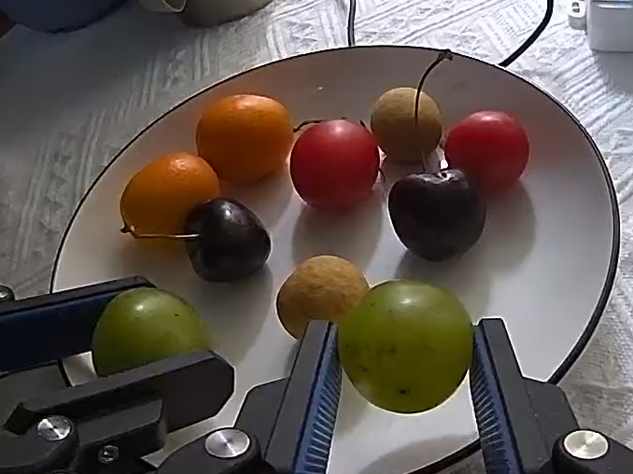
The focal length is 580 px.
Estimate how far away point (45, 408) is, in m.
0.093
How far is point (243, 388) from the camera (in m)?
0.153
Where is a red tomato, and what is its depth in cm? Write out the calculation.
Pixel: (486, 145)
Opposite edges: (458, 123), (522, 173)
Size in pixels = √((522 - 458)² + (173 - 123)²) = 81 px
Actual size ≈ 2.6 cm
Depth = focal length × actual size / size in pixels = 580 × 2.6 / 81 = 18.6 cm
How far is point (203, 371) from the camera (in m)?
0.122
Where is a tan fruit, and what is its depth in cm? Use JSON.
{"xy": [320, 288], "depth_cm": 14.7}
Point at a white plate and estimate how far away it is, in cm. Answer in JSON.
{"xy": [543, 258], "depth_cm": 16.5}
